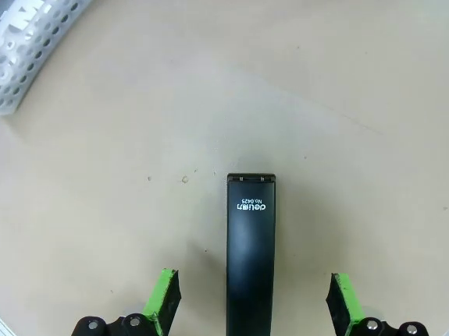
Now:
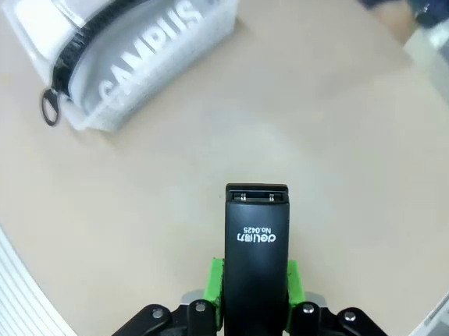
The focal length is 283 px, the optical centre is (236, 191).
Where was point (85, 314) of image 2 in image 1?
[37, 335]
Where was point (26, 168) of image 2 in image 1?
out of view
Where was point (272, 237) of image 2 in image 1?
moved
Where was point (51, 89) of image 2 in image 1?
out of view
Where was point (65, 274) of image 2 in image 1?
[7, 292]
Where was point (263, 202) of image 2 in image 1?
moved
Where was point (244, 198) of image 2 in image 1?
moved
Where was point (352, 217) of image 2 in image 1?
[360, 189]
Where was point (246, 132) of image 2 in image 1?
[175, 73]
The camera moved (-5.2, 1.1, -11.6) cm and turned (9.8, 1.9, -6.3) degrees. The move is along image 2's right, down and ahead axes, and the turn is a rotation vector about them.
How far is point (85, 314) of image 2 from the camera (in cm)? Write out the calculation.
In image 1: (37, 335)
Lens distortion: too large to triangulate
Depth by eye ≈ 31.1 cm
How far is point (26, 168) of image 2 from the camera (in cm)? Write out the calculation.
In image 1: out of view, so can't triangulate
Depth by eye ≈ 31.2 cm
